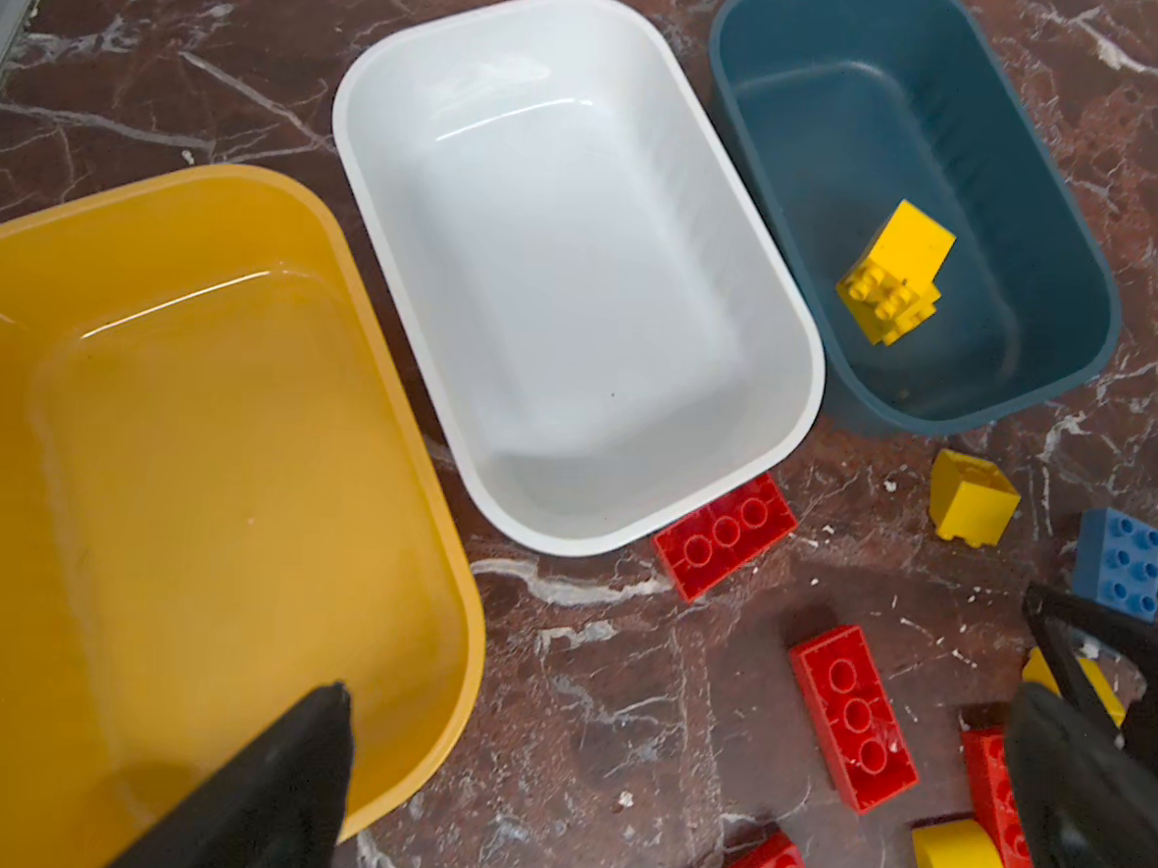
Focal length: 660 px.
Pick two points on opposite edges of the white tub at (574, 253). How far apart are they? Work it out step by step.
Actual size: about 24.7 cm
Opposite edges: (486, 7), (684, 515)
Apparent size = sqrt((684 - 486)^2 + (515 - 7)^2) = 545 px
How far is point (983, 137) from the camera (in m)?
0.382
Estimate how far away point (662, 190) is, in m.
0.370
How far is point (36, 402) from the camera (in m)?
0.288
